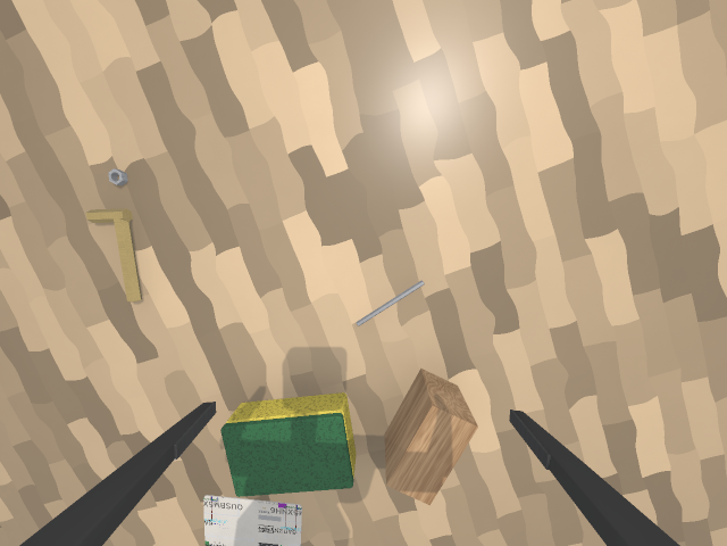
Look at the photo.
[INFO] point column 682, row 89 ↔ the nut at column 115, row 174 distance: 384 mm
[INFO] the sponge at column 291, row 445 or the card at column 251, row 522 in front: the sponge
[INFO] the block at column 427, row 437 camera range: 180 mm
